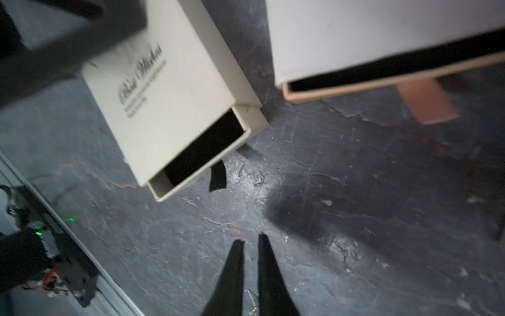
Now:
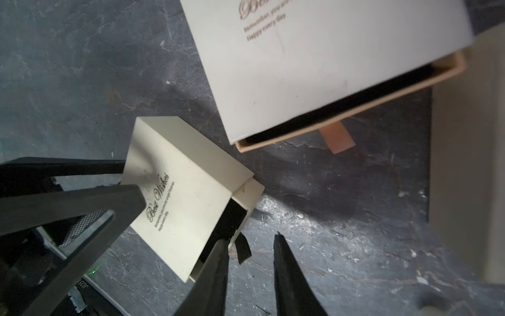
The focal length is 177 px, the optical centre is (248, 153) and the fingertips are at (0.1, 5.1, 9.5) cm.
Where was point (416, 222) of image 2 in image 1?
[480, 236]
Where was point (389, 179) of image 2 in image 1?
[462, 178]
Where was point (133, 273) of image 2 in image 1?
[114, 229]
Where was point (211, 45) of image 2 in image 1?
out of view
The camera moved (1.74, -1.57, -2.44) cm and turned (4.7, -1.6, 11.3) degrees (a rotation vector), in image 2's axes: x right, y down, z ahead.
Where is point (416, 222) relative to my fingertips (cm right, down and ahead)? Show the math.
Same point in image 1: (480, 236)
Lens distortion: small
Without the rotation = (480, 236) rotated by (-4.7, 1.6, -11.3) degrees = (516, 206)
Shift in x = 516 - 416 = 100 px
Pixels from centre = 516 - 248 = 268 px
Depth = (focal length * move right - pixels from centre * move ahead) / shift = (177 * 1.74 - 268 * (-2.44)) / 100 = (307.98 - (-653.92)) / 100 = 961.9 / 100 = 9.6 cm
Right of the camera: about 9.2 cm
Down from the camera: about 3.5 cm
Offset = (right, down, depth) - fingertips = (9.2, 3.5, 9.6) - (0.1, 5.1, 9.5) = (9.1, -1.6, 0.1) cm
Between the fingers? no
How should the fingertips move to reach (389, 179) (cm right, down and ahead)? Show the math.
Same point in image 1: (462, 178)
Lens distortion: small
Without the rotation = (462, 178) rotated by (-4.7, 1.6, -11.3) degrees = (478, 149)
Shift in x = 478 - 389 = 89 px
Pixels from centre = 478 - 248 = 230 px
Depth = (focal length * move right - pixels from centre * move ahead) / shift = (177 * 1.74 - 230 * (-2.44)) / 89 = (307.98 - (-561.2)) / 89 = 869.18 / 89 = 9.8 cm
Right of the camera = (x - centre x) * depth / focal length = (389 - 248) * 9.8 / 177 = 7.8 cm
Down from the camera = (y - centre y) * depth / focal length = (179 - 153) * 9.8 / 177 = 1.4 cm
Offset = (right, down, depth) - fingertips = (7.8, 1.4, 9.8) - (0.1, 5.1, 9.5) = (7.7, -3.7, 0.3) cm
Between the fingers? no
